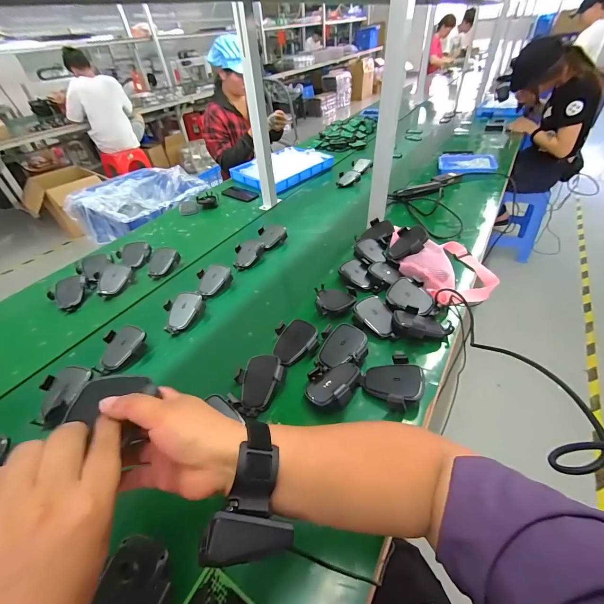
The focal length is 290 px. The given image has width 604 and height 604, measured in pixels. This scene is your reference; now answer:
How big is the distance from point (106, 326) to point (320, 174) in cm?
111.4

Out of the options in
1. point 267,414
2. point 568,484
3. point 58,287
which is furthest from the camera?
point 568,484

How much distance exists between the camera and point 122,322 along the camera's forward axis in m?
0.713

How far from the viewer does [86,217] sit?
134.6 centimetres

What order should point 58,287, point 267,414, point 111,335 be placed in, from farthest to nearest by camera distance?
point 58,287 → point 111,335 → point 267,414

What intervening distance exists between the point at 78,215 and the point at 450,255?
156.7cm

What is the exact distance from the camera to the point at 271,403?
533 mm

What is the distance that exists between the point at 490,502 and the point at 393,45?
86.0 centimetres

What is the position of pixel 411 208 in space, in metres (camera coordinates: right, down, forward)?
(0.394, -0.336, 1.063)

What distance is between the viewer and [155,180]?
5.190 feet

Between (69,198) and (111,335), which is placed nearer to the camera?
(111,335)

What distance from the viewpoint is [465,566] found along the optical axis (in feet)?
0.678

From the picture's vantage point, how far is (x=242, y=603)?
33.4cm

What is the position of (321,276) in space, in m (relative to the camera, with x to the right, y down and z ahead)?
(0.054, -0.071, 0.813)

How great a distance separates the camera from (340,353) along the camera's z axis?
0.580m

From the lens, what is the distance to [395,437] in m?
0.284

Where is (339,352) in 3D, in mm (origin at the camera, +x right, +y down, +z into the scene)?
(74, 100, 581)

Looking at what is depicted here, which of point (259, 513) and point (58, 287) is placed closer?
point (259, 513)

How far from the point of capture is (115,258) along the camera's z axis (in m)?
0.910

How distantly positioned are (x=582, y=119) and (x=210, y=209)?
1714mm

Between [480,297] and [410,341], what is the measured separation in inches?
9.75

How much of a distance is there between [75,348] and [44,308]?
218mm
